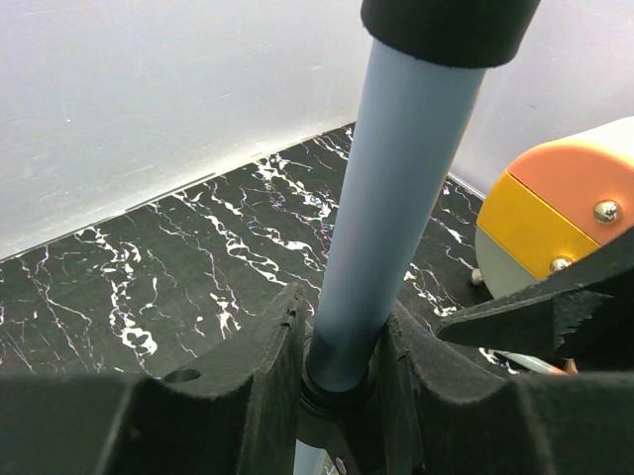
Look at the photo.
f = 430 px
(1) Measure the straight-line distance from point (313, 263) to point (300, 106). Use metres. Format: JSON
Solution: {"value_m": 0.301}
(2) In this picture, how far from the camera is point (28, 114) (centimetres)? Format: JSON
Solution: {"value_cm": 45.5}
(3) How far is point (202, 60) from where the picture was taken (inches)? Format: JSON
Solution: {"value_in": 21.8}
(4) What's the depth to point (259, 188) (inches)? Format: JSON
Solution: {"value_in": 25.2}
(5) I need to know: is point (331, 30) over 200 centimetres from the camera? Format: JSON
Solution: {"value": false}
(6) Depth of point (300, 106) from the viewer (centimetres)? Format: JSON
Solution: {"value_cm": 71.6}
